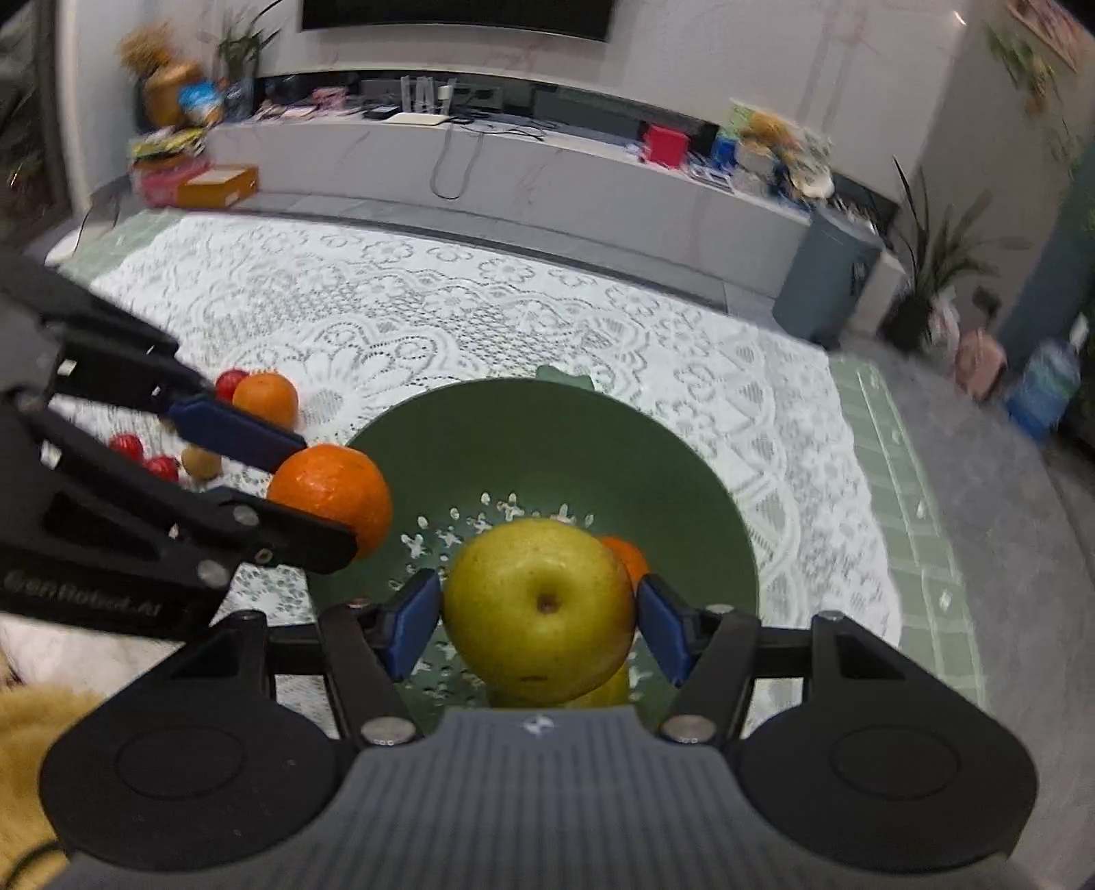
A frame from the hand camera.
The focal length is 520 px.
If a flashlight at the red fruit at (x=127, y=440) were aimed straight at the green colander, which way across the photo would its beam point, left or right?
A: left B: right
Answer:
B
Would a hand coming straight in from the left edge of the frame pass the orange at (x=336, y=483)'s horizontal position before reaching the red fruit at (x=127, y=440)'s?
A: no B: yes
Answer:
A
When swapping the orange at (x=336, y=483) and the yellow-green apple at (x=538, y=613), which object travels toward the right of the frame: the orange at (x=336, y=483) or the yellow-green apple?
A: the orange B: the yellow-green apple
Answer:
A
